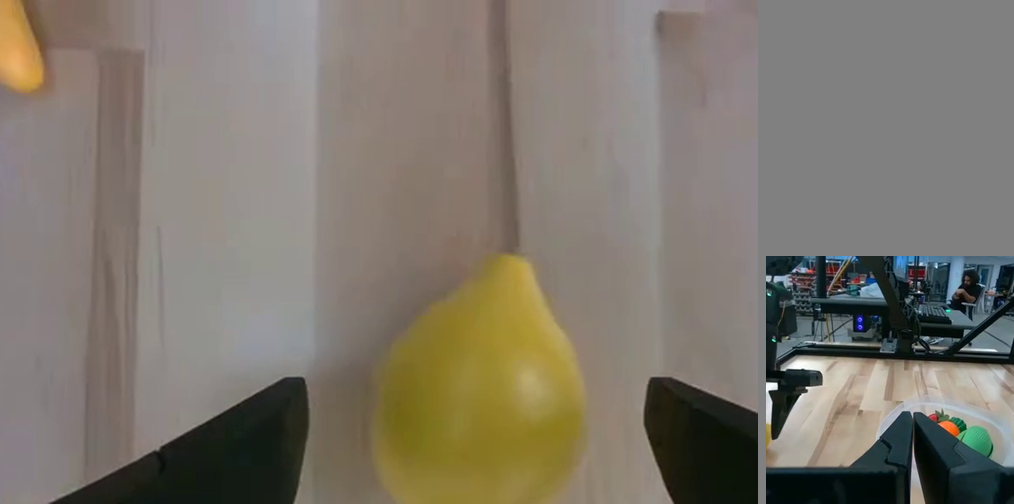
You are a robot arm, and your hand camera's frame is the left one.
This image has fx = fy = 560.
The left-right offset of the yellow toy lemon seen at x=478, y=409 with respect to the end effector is 0.3cm to the left.
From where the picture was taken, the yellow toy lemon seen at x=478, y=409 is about 10.1cm away.
